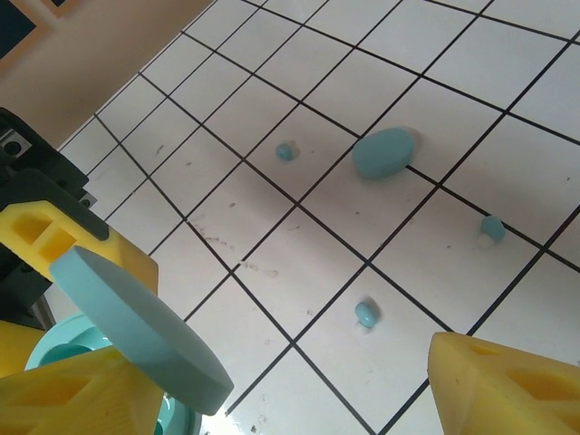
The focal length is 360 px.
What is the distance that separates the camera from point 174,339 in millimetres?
77

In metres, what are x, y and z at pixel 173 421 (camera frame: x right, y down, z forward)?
(-0.033, 0.057, 0.101)

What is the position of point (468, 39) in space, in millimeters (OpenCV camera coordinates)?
(199, -202, 395)

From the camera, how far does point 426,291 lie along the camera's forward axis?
11.92 inches

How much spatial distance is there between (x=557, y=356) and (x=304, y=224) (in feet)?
0.758

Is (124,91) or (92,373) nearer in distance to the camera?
(92,373)

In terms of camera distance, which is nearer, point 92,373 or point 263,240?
point 92,373

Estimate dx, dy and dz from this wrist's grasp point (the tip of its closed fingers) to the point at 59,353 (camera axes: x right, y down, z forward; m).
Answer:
(-0.076, 0.008, 0.020)

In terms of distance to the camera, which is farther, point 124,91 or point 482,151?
point 124,91

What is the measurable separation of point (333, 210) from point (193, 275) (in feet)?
0.549

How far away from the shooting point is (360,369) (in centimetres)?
29.5

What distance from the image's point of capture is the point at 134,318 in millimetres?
72

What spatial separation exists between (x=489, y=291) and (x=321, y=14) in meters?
0.419

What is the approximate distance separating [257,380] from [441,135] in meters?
0.294

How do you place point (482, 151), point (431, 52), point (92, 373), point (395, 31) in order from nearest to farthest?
1. point (92, 373)
2. point (482, 151)
3. point (431, 52)
4. point (395, 31)

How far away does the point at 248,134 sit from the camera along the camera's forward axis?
448 mm

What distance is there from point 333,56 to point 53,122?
1.603 feet

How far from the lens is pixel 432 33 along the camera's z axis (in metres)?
0.416

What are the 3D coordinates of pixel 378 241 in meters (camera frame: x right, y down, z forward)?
(0.083, 0.019, 0.335)

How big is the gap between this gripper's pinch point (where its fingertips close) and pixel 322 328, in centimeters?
23.6

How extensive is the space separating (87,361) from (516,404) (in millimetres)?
82

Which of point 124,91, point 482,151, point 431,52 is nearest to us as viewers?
point 482,151

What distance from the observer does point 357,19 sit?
468 mm

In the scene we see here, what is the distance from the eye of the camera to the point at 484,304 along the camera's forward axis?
28.4 cm

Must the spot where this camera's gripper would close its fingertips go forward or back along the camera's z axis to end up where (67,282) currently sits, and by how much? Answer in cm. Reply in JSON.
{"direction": "back", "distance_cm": 1.7}

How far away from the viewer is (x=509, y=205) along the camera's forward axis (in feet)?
1.012

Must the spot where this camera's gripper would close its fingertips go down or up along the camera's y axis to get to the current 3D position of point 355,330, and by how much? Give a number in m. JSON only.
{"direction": "down", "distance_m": 0.060}
